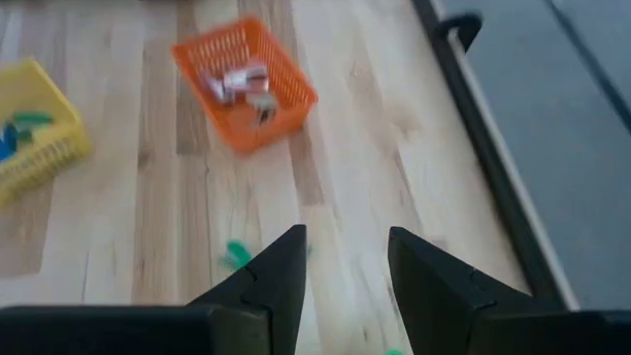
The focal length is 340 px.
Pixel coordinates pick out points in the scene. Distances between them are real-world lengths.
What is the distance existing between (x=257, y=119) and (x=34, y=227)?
261 mm

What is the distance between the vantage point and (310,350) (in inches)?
12.33

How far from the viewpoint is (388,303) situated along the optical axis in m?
0.34

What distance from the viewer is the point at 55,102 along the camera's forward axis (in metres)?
0.39

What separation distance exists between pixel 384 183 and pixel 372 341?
0.555 ft

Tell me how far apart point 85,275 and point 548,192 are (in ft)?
5.15

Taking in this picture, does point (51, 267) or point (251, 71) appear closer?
point (51, 267)

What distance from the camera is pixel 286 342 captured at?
0.07m

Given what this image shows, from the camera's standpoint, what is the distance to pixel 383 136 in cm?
41.9

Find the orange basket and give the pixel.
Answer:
[244,83]

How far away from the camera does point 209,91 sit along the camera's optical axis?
1.395 ft

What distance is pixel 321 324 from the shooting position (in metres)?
0.32

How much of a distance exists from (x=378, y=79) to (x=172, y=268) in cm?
34.4

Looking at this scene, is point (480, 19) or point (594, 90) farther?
point (594, 90)

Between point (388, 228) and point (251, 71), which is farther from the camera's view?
point (251, 71)

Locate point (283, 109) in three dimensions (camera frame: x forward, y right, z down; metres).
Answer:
(0.425, -0.041, -0.085)

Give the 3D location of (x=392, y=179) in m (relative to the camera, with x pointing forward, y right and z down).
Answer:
(0.395, 0.090, 0.002)

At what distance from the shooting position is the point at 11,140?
0.37 metres
